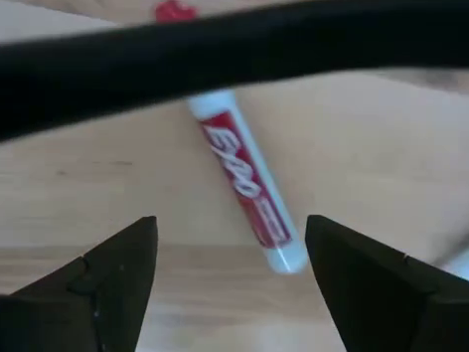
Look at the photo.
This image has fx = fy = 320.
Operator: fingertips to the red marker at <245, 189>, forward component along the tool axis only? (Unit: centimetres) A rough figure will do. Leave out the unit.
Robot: 3
